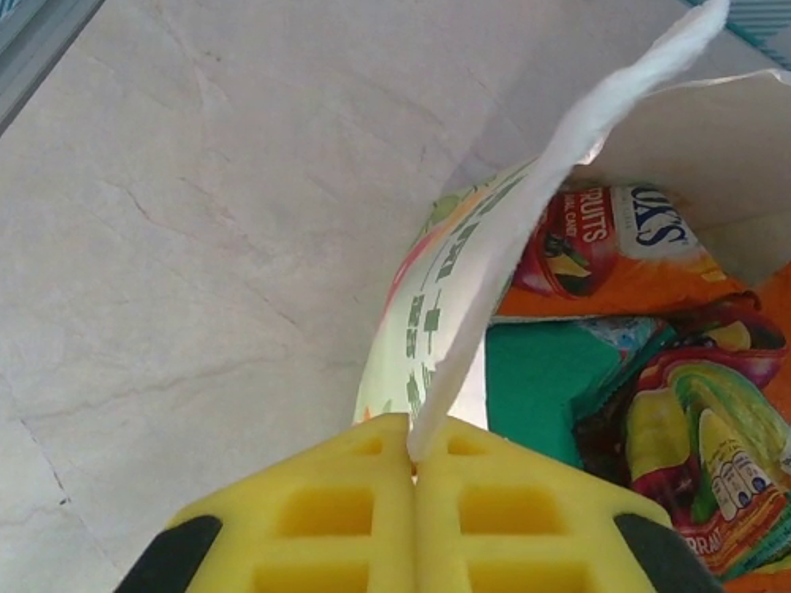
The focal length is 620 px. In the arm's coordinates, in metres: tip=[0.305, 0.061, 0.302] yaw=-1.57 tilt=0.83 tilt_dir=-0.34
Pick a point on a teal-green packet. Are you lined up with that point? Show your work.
Teal-green packet: pixel (546, 380)
Going straight down, the gripper lands at: (242, 426)
Gap right in the image ≈ 0.100 m
Gap up in the image ≈ 0.018 m
Image right, in the arm's axes = (cos(yaw), sin(yaw)) = (cos(-1.57), sin(-1.57)) = (0.001, -1.000)
Image up, in the arm's axes = (-sin(yaw), cos(yaw)) = (1.000, 0.001)
Move = gap right · image right + gap up · image up = 0.100 · (0.001, -1.000) + 0.018 · (1.000, 0.001) = (0.018, -0.100) m
Target = tip + move = (0.305, 0.061) + (0.018, -0.100) = (0.323, -0.039) m
Length of the move = √(0.018² + (-0.100)²) = 0.102 m
Lined up (within 0.02 m)? 0.102 ≥ 0.02, so no
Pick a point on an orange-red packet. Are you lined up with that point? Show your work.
Orange-red packet: pixel (625, 245)
Going straight down, the gripper lands at: (242, 426)
Gap right in the image ≈ 0.136 m
Gap up in the image ≈ 0.072 m
Image right, in the arm's axes = (cos(yaw), sin(yaw)) = (cos(-1.57), sin(-1.57)) = (0.001, -1.000)
Image up, in the arm's axes = (-sin(yaw), cos(yaw)) = (1.000, 0.001)
Move = gap right · image right + gap up · image up = 0.136 · (0.001, -1.000) + 0.072 · (1.000, 0.001) = (0.072, -0.136) m
Target = tip + move = (0.305, 0.061) + (0.072, -0.136) = (0.377, -0.075) m
Length of the move = √(0.072² + (-0.136)²) = 0.154 m
Lined up (within 0.02 m)? 0.154 ≥ 0.02, so no
